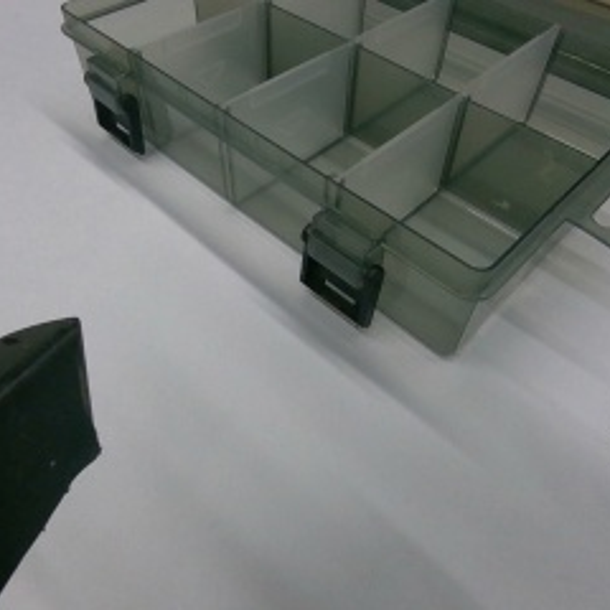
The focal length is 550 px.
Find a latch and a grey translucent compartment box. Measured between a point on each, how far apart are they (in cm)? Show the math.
Latch: at (341, 273), depth: about 15.8 cm
Grey translucent compartment box: at (415, 130), depth: about 17.1 cm
Difference across the image: about 5.1 cm
Depth difference = 17.1 - 15.8 = 1.3 cm
Straight-line distance = sqrt(difference across the image^2 + depth difference^2) = sqrt(5.1^2 + 1.3^2) = 5.3 cm
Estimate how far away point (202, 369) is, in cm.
16.4
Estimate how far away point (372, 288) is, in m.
0.16
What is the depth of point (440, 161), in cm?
19.7
